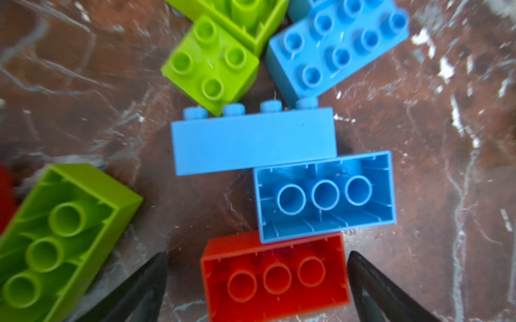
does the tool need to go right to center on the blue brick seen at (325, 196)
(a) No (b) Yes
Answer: b
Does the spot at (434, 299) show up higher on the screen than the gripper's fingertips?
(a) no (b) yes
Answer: a
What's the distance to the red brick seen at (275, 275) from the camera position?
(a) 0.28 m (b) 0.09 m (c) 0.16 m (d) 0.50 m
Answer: b
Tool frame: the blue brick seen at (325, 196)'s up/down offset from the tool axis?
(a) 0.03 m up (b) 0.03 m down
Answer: a
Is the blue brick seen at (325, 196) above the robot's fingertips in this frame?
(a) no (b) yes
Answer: b
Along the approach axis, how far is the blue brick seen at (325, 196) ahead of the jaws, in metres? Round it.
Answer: 0.01 m.
